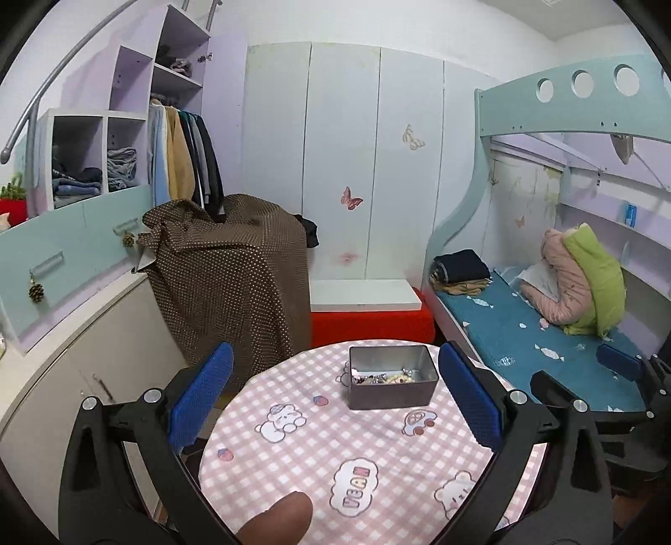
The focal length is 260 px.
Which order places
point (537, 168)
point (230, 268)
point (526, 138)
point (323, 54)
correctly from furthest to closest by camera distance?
1. point (537, 168)
2. point (526, 138)
3. point (323, 54)
4. point (230, 268)

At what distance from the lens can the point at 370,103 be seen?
1.203m

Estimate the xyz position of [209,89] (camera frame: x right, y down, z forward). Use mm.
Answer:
(-696, -995, 1036)

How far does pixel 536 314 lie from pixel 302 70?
1.877m

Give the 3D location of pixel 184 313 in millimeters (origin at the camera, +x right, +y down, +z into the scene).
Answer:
(-556, 161, 822)

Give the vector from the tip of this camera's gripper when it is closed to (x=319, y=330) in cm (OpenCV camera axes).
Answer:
(-8.6, 28.2, 118.1)

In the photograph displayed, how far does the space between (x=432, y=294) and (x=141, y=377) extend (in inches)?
58.35

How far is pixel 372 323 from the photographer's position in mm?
1310

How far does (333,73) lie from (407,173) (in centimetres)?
72.3

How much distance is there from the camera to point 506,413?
6.2 centimetres

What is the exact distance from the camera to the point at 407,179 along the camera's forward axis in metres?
1.373

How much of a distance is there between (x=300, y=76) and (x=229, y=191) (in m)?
0.769

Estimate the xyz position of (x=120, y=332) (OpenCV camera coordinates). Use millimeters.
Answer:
(-650, 189, 560)

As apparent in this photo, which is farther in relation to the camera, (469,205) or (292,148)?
(469,205)

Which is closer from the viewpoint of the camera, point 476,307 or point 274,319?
point 274,319

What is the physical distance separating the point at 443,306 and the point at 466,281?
0.208 meters

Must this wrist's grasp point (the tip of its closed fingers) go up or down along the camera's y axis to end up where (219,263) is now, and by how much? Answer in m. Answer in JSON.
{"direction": "up", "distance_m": 0.053}

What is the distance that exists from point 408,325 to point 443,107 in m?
1.284

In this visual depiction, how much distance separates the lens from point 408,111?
47.98 inches

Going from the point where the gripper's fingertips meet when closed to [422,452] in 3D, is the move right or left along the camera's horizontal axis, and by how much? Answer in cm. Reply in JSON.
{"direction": "right", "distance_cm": 13.0}

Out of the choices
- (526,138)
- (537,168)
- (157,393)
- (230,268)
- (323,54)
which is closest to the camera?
(157,393)

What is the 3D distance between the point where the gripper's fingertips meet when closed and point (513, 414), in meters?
0.093

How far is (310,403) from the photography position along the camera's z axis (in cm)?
39.6

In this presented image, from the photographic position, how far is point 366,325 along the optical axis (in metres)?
1.316

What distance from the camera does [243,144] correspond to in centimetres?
125.4

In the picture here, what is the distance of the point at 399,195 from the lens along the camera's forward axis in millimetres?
1408
